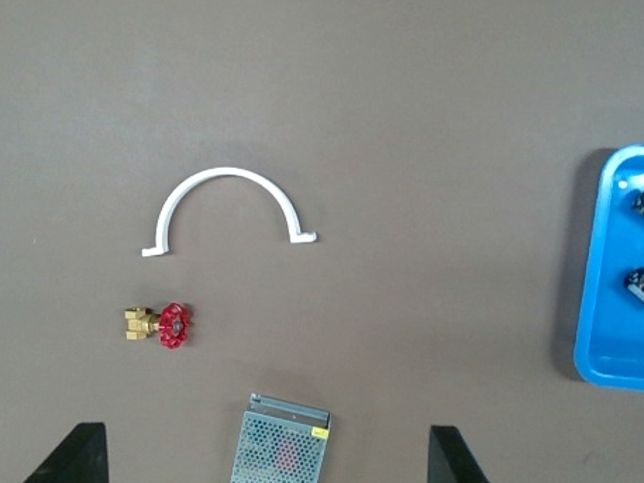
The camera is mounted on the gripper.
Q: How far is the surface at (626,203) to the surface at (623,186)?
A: Estimated: 1.9 cm.
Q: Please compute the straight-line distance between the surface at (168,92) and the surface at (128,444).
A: It's about 42.8 cm.
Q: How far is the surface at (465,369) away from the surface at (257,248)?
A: Somewhere around 28.0 cm.
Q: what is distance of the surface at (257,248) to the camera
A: Its depth is about 63.3 cm.
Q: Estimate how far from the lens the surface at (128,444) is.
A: The surface at (128,444) sits about 66.0 cm away.
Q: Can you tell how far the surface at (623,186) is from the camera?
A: Close to 61.0 cm.
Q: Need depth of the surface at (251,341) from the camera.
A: 64.3 cm from the camera.
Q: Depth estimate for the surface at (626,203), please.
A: About 61.1 cm from the camera.
